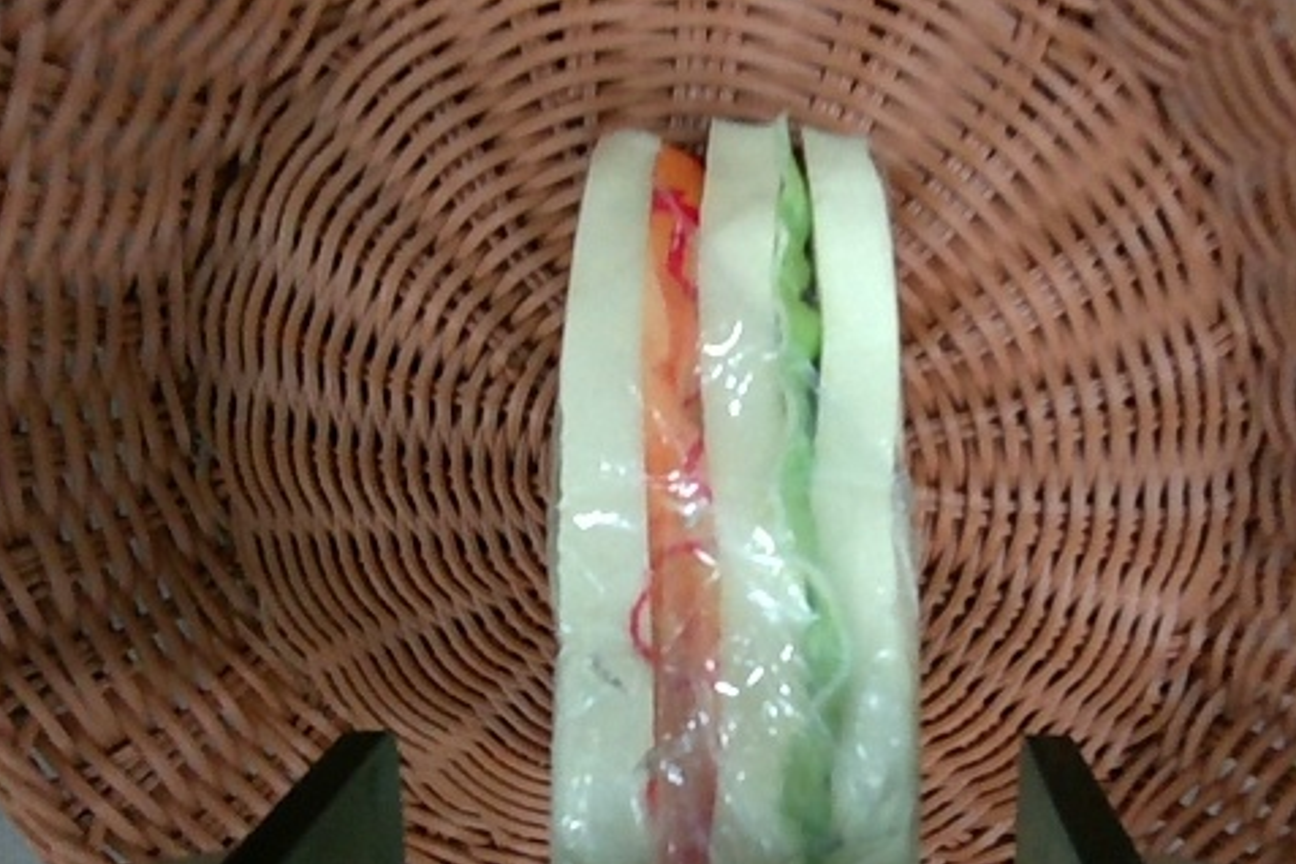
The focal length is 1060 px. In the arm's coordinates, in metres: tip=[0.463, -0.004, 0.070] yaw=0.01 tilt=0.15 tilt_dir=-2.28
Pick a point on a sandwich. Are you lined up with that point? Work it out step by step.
Sandwich: at (721, 645)
Spot straight below the gripper: (717, 751)
Gap right in the picture ~ 0.004 m
Gap up in the picture ~ 0.028 m
Picture right, in the arm's axes = (cos(yaw), sin(yaw)) = (cos(0.01), sin(0.01)) = (1.000, 0.010)
Picture up, in the arm's axes = (-sin(yaw), cos(yaw)) = (-0.010, 1.000)
Move = gap right * picture right + gap up * picture up = 0.004 * (1.000, 0.010) + 0.028 * (-0.010, 1.000) = (0.004, 0.028) m
Goal = tip + move = (0.463, -0.004) + (0.004, 0.028) = (0.467, 0.024) m
Distance to move = sqrt(0.004**2 + 0.028**2) = 0.028 m
Lined up (within 0.02 m)? 0.028 >= 0.02, so no
